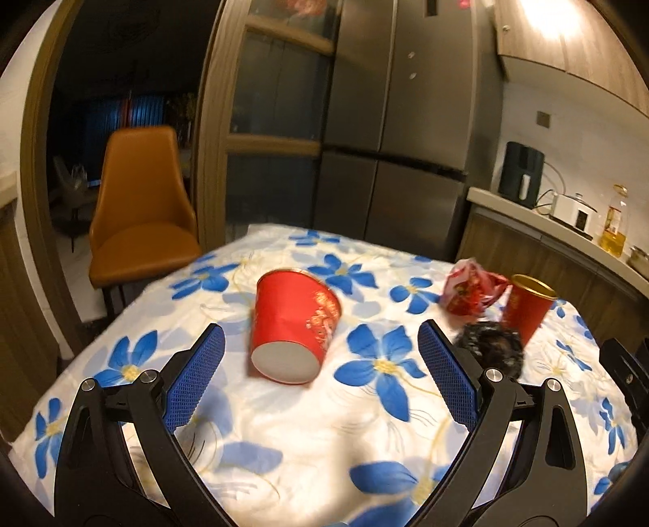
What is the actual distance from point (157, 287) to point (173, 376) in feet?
0.877

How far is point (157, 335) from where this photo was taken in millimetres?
187

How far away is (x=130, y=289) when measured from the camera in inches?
37.60

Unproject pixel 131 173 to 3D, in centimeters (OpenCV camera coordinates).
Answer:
(-82.7, -36.8, 78.8)

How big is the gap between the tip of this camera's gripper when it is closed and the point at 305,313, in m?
0.055

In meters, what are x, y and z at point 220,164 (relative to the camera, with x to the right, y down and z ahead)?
(-0.413, -0.382, 0.899)

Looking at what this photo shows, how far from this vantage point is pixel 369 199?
1.016 meters

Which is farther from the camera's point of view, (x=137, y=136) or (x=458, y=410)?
(x=137, y=136)

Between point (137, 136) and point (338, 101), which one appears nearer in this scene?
point (137, 136)

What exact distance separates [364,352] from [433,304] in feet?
0.494

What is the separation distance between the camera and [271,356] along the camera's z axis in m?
0.160

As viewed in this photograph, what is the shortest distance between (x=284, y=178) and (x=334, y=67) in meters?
0.641

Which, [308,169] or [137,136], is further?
[308,169]

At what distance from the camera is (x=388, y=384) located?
0.187m

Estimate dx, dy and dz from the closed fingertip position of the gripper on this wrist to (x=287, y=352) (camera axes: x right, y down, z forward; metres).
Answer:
(-0.023, 0.028, 0.027)

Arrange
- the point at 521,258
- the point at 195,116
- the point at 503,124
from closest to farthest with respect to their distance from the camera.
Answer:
the point at 521,258, the point at 195,116, the point at 503,124

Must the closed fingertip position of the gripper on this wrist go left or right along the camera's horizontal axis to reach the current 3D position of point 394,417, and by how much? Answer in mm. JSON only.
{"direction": "right", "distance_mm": 56}

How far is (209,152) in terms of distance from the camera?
0.838 metres

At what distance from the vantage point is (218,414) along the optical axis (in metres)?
0.136

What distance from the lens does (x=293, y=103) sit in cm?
103.9

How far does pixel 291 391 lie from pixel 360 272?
9.09 inches

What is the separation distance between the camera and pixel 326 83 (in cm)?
103.1

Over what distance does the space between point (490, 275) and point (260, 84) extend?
110.5cm

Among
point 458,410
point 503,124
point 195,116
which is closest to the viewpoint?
point 458,410

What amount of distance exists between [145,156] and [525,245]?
1577mm

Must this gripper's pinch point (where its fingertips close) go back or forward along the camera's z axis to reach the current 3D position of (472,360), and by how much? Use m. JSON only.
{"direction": "back", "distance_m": 0.058}

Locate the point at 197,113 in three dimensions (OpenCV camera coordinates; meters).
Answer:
(-0.491, -0.574, 0.764)
